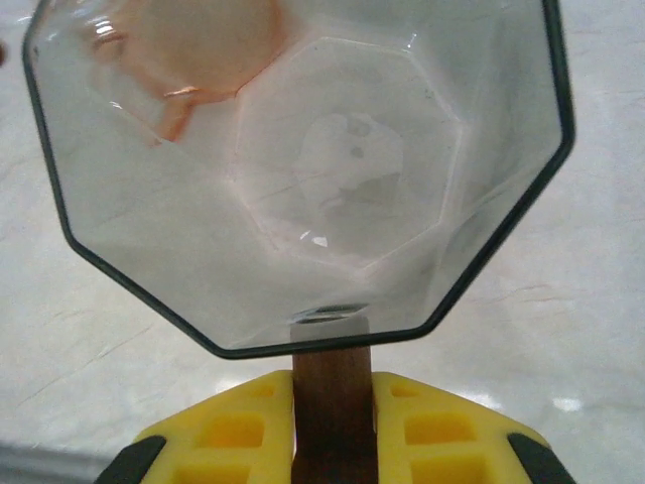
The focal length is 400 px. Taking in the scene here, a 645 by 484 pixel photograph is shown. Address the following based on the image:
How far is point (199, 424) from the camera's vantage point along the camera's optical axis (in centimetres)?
6.8

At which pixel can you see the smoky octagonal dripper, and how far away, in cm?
(302, 171), 20.8 cm

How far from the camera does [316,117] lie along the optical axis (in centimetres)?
20.3

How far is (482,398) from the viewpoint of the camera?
0.605 ft

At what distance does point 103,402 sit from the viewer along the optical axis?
0.850ft

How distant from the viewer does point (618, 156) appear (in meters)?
0.17

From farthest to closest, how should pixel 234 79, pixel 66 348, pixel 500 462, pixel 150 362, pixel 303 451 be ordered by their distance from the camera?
pixel 66 348 → pixel 150 362 → pixel 234 79 → pixel 303 451 → pixel 500 462

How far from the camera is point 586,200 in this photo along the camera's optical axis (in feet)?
0.56

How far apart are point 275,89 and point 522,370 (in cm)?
18.2

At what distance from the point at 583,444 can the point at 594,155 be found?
0.411 ft

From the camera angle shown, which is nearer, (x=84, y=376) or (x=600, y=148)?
(x=600, y=148)

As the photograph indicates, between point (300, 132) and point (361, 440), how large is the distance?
0.16m

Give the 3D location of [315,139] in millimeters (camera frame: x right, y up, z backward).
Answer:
(-1, 54, -205)

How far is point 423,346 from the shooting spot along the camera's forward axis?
0.19 metres

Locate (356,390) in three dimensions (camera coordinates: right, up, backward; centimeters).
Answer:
(0.8, -2.9, -7.8)

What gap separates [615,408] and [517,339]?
1.83 inches

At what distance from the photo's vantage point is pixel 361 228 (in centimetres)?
19.9
